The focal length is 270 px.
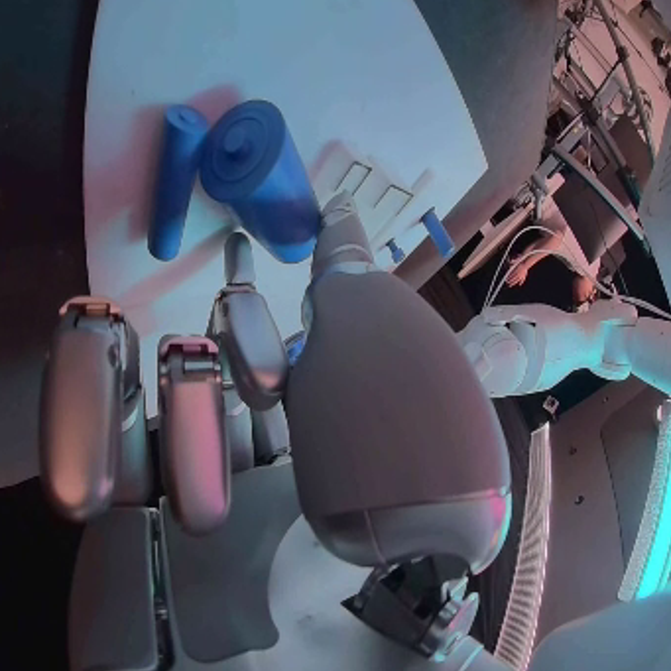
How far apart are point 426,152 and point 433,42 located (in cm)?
8.3

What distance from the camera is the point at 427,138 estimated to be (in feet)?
0.550

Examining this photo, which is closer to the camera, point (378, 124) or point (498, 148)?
point (378, 124)

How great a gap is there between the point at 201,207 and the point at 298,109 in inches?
2.21

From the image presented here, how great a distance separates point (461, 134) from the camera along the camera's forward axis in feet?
0.626

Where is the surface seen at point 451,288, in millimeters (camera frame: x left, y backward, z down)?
(-992, -2144, -304)

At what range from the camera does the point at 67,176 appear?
0.052 metres

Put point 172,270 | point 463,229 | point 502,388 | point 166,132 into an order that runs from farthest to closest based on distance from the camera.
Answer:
point 463,229 → point 502,388 → point 172,270 → point 166,132

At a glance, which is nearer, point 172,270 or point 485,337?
point 172,270

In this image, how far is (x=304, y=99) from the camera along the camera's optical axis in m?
0.092

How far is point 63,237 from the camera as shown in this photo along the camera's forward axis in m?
0.065

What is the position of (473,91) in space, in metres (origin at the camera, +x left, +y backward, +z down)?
(-0.111, -0.154, -0.143)

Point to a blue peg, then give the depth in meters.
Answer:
(174, 182), 0.074 meters

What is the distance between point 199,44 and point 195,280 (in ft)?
0.356

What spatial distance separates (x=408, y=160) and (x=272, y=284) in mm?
131

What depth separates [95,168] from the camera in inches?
2.28

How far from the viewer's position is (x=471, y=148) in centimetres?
22.3

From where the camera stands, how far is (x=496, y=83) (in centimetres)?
16.1

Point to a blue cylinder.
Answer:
[262, 178]
